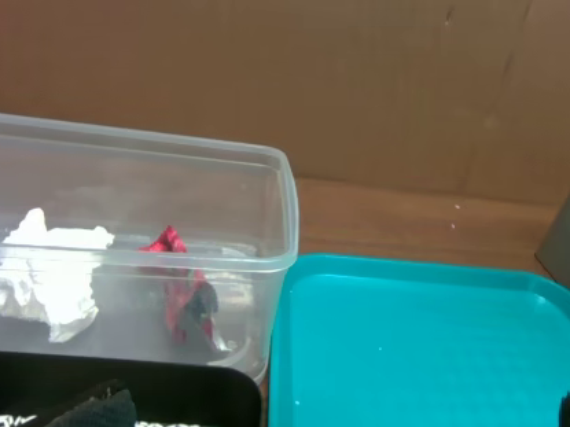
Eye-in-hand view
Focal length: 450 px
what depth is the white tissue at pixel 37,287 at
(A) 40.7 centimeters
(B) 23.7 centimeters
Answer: (B) 23.7 centimeters
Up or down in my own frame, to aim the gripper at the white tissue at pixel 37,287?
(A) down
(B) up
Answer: (A) down
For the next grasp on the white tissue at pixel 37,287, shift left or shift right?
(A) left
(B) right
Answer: (A) left
